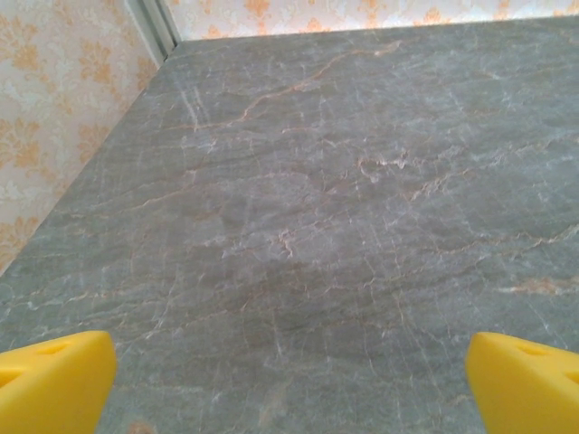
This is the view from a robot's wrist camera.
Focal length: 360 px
Along the camera's viewing axis, the surface at (122, 163) is 13.4 inches out.
The surface at (235, 149) is at a depth of 12.7 inches.
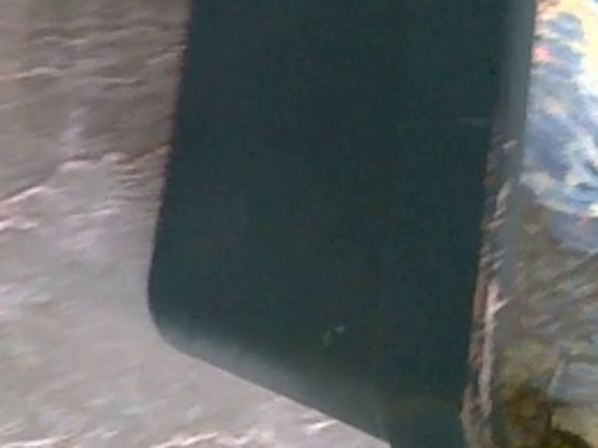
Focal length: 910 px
Along the camera's viewing axis, the surface at (368, 349) is 4.0 inches out.
The surface at (213, 26) is at a depth of 5.7 inches.
